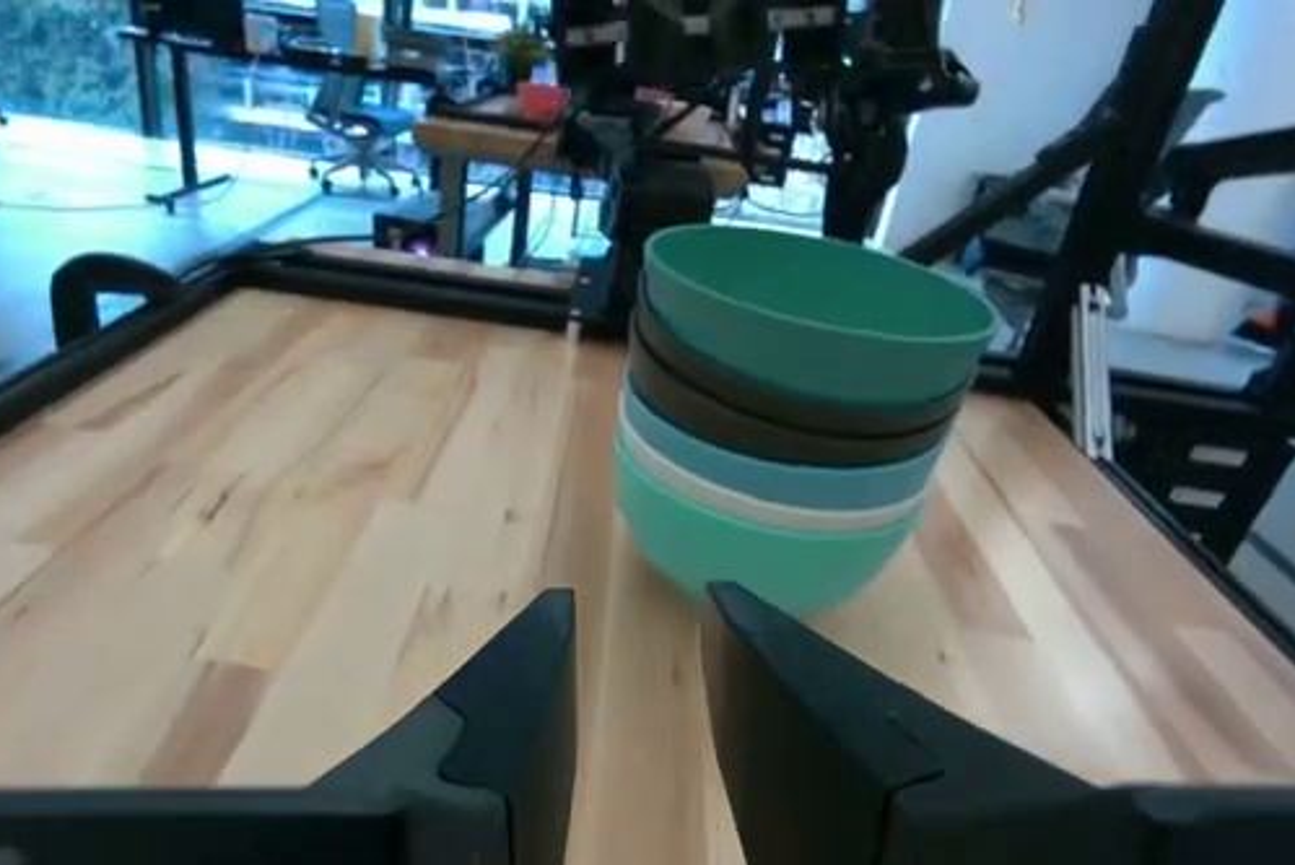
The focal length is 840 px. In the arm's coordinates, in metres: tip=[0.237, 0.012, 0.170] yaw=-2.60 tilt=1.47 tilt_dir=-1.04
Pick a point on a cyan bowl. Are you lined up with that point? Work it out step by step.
Cyan bowl: pixel (823, 489)
Going straight down, the gripper lands: below the image
Gap right in the image: about 0.105 m
Gap up in the image: about 0.207 m
Image right, in the arm's axes = (cos(yaw), sin(yaw)) = (cos(-2.60), sin(-2.60)) = (-0.857, -0.516)
Image up, in the arm's axes = (-sin(yaw), cos(yaw)) = (0.516, -0.857)
Move = gap right * image right + gap up * image up = 0.105 * (-0.857, -0.516) + 0.207 * (0.516, -0.857) = (0.017, -0.232) m
New position = tip + move = (0.237, 0.012) + (0.017, -0.232) = (0.254, -0.220) m
Distance to move = sqrt(0.017^2 + (-0.232)^2) = 0.233 m
Lined up (within 0.02 m)? 0.233 >= 0.02, so no
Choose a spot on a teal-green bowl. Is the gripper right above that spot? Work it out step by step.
Teal-green bowl: pixel (870, 349)
Going straight down, the gripper lands: below the image
Gap right in the image: about 0.103 m
Gap up in the image: about 0.201 m
Image right, in the arm's axes = (cos(yaw), sin(yaw)) = (cos(-2.60), sin(-2.60)) = (-0.857, -0.516)
Image up, in the arm's axes = (-sin(yaw), cos(yaw)) = (0.516, -0.857)
Move = gap right * image right + gap up * image up = 0.103 * (-0.857, -0.516) + 0.201 * (0.516, -0.857) = (0.015, -0.225) m
New position = tip + move = (0.237, 0.012) + (0.015, -0.225) = (0.252, -0.213) m
Distance to move = sqrt(0.015^2 + (-0.225)^2) = 0.225 m
Lined up (within 0.02 m)? 0.225 >= 0.02, so no
